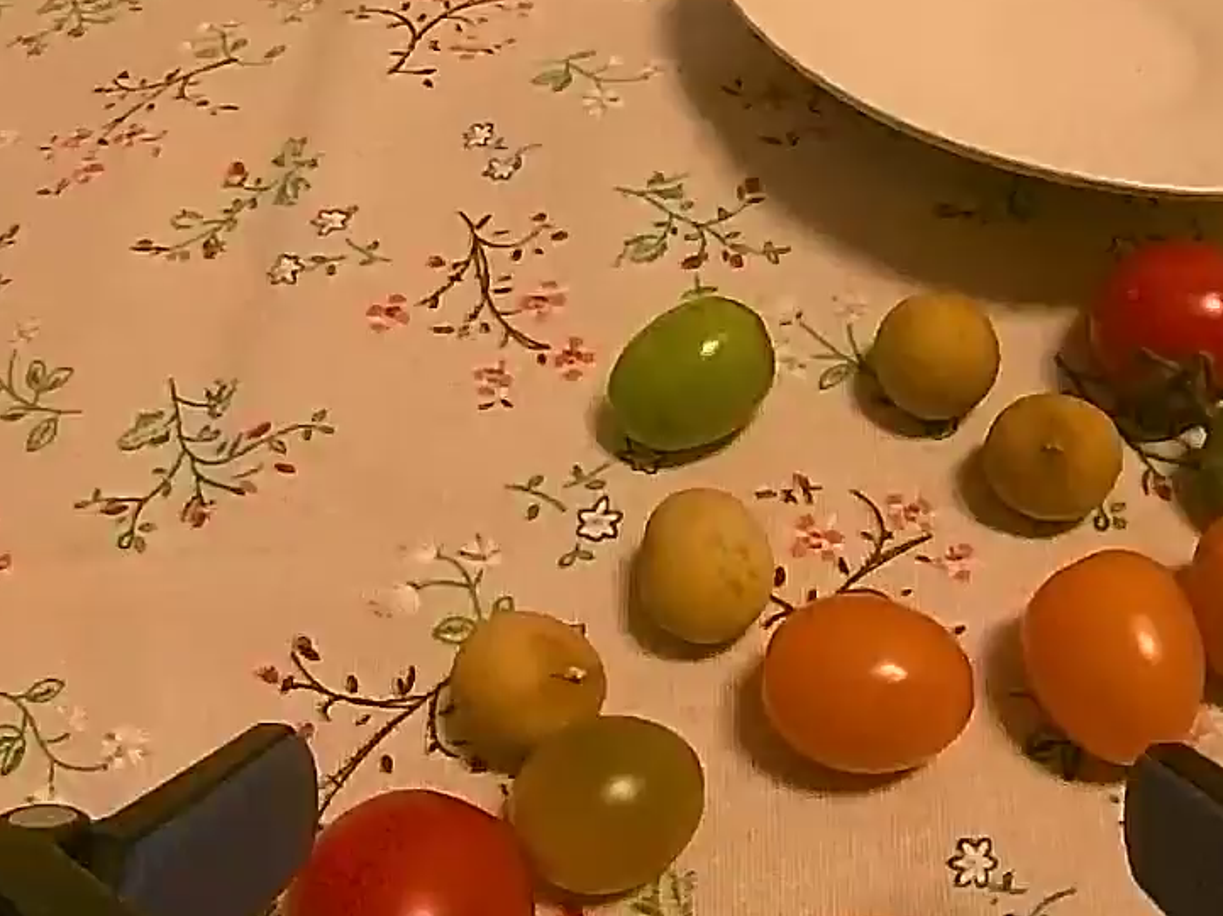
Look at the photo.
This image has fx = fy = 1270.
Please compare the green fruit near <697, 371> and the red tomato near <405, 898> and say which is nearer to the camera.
the red tomato
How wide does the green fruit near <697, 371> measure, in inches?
1.4in
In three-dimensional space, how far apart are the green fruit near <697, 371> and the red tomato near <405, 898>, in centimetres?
11.9cm
